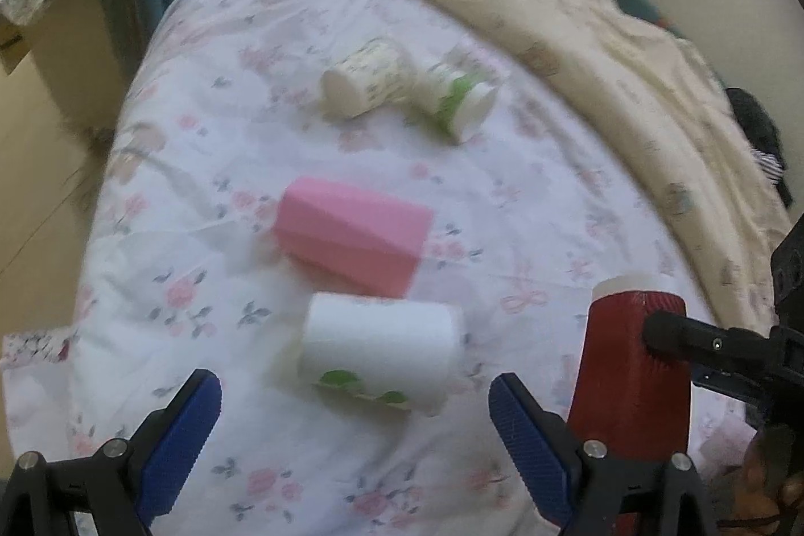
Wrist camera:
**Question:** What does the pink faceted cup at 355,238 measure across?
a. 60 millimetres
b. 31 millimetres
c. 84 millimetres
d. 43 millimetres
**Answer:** a

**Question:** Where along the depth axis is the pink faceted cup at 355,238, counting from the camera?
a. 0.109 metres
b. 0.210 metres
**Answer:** b

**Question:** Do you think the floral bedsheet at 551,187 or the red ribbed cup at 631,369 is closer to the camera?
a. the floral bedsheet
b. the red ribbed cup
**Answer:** b

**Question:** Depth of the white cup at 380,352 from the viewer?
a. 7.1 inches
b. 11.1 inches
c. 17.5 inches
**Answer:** a

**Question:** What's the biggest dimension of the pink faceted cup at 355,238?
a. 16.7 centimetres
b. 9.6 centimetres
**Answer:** b

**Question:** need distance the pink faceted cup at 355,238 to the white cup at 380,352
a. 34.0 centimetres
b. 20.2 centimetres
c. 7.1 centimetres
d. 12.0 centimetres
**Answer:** c

